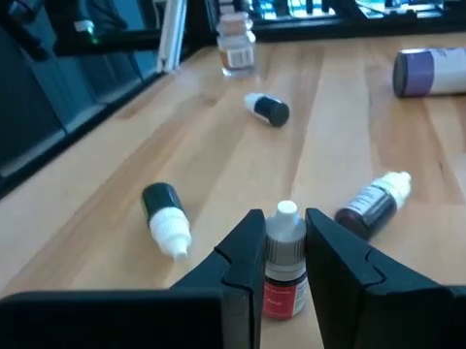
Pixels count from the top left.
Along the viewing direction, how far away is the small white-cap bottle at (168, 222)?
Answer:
Approx. 14.5cm
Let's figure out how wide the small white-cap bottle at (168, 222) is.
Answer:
Approx. 1.6cm
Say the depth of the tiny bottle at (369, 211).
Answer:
Approx. 13.6cm
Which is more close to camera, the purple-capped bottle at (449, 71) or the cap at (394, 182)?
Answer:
The cap
